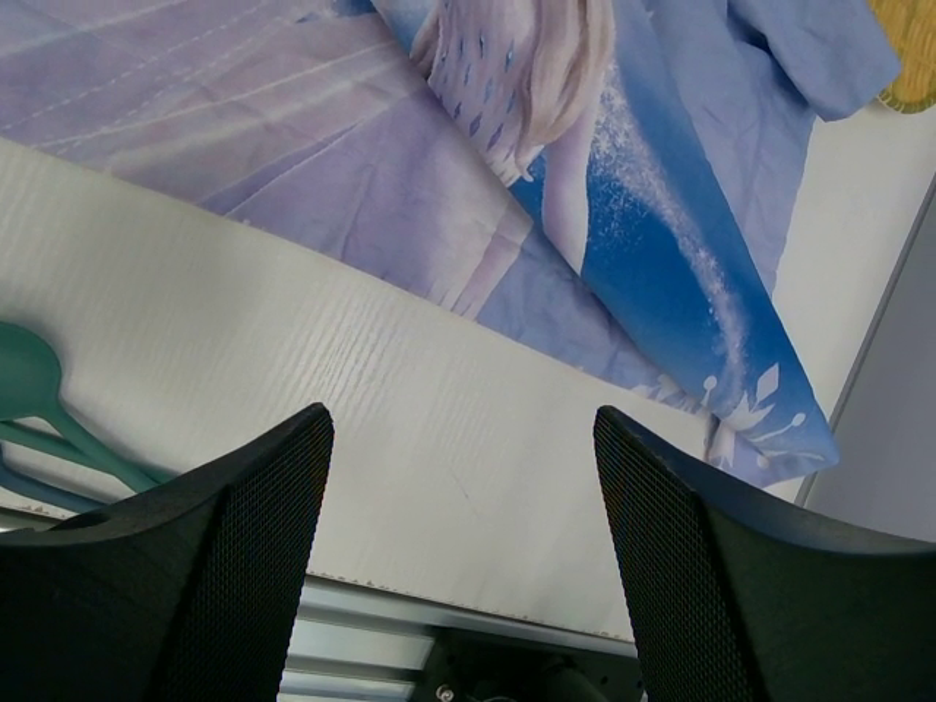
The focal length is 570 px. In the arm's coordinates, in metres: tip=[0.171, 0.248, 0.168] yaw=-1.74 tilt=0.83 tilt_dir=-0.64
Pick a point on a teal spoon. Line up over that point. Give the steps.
Teal spoon: pixel (31, 369)
Spot straight below the gripper: (328, 342)
Error right in the picture: about -0.120 m
Error up in the picture: about -0.002 m
Picture right, in the arm's axes = (cos(yaw), sin(yaw)) = (cos(-1.74), sin(-1.74)) = (-0.168, -0.986)
Picture up, in the arm's axes = (-sin(yaw), cos(yaw)) = (0.986, -0.168)
Move = error right * picture right + error up * picture up = -0.120 * (-0.168, -0.986) + (-0.002) * (0.986, -0.168) = (0.018, 0.119) m
Goal = tip + move = (0.171, 0.248) + (0.018, 0.119) = (0.189, 0.367) m
Length of the move = sqrt(0.018^2 + 0.119^2) = 0.120 m
Lined up before the move (within 0.02 m)? 0.120 >= 0.02, so no
